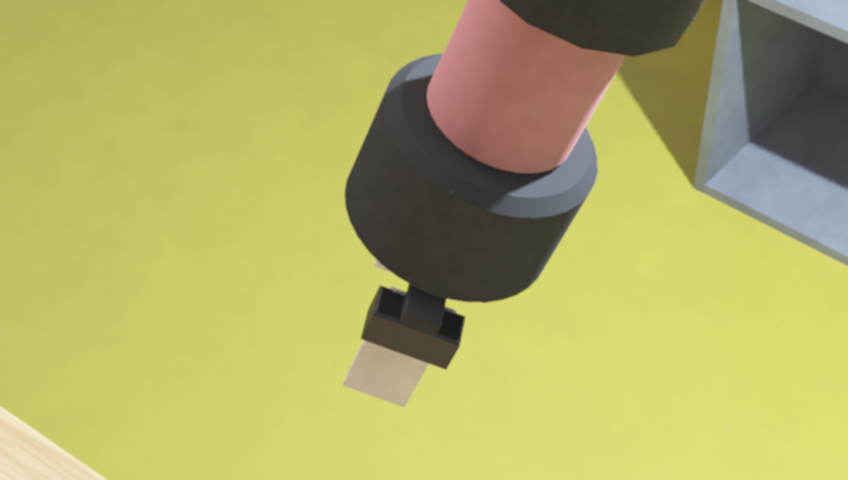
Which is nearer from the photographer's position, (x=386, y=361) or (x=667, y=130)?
(x=386, y=361)

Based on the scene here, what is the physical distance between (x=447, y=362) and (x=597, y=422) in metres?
0.999

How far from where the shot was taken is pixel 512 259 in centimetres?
47.4

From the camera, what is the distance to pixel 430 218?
1.520ft

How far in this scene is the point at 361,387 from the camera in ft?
1.727

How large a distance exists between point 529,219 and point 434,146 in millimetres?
36

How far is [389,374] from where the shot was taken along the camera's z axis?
51.9 cm

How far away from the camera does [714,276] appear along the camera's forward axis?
1.609 meters

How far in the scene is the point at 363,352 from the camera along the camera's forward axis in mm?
514

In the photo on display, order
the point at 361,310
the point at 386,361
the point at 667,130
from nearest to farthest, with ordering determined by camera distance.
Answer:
1. the point at 386,361
2. the point at 361,310
3. the point at 667,130

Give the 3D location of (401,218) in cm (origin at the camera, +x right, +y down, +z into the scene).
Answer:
(-0.7, -0.7, 47.0)

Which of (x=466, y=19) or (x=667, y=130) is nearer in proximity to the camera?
(x=466, y=19)

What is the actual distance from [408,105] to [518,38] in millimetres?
54

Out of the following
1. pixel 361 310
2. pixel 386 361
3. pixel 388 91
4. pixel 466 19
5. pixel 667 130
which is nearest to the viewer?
pixel 466 19

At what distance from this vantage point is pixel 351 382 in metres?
0.525

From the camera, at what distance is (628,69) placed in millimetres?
1862

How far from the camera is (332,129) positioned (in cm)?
178.6

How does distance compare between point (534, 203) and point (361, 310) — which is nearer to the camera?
point (534, 203)

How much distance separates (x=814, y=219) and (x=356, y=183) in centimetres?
124.6

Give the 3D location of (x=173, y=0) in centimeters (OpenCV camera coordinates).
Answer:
(-32.6, -31.1, 197.4)

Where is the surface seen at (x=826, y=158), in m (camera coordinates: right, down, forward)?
(0.456, -0.092, 1.722)

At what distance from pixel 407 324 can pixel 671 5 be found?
0.138 meters

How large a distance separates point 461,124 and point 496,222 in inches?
1.24
